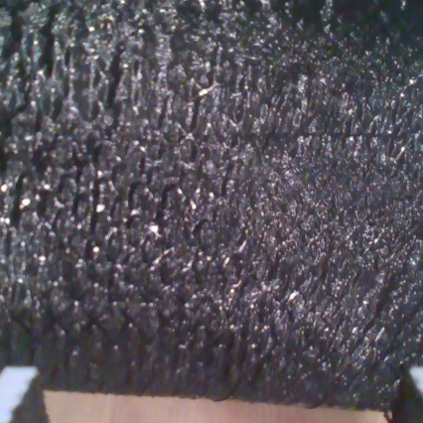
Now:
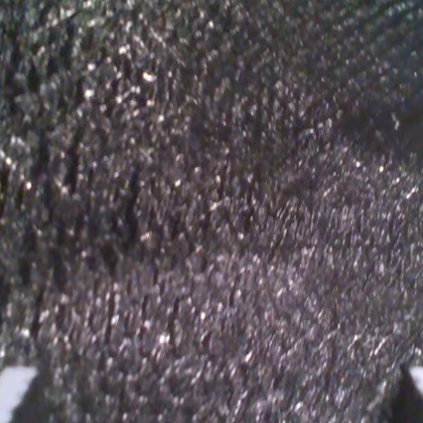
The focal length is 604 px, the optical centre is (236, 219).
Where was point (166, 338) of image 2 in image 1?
[155, 227]
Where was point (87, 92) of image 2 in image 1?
out of view
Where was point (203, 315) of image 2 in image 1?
[194, 204]
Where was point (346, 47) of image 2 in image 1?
out of view
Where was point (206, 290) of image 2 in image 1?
[197, 179]
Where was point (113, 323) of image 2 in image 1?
[100, 211]
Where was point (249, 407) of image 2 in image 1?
[243, 296]
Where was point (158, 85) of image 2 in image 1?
out of view
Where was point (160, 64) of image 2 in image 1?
out of view
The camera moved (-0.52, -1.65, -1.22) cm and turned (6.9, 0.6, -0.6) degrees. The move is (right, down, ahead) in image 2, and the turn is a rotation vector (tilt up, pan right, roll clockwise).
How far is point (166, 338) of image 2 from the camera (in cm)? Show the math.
Match in image 1: (155, 227)
Lens distortion: small
Without the rotation = (155, 227) rotated by (-6.9, -0.6, 0.6) degrees = (147, 299)
Shift in y = 299 - 338 = -39 px
Pixels from centre = 299 - 219 = 80 px
Depth = (focal length · move down - pixels from centre · move ahead) / shift = (604 · (-1.65) - 80 · (-1.22)) / (-39) = (-996.6 - (-97.6)) / (-39) = -899 / (-39) = 23.1 cm
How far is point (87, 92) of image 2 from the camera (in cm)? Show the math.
Match in image 1: out of view, so can't triangulate
Depth ≈ 25.6 cm
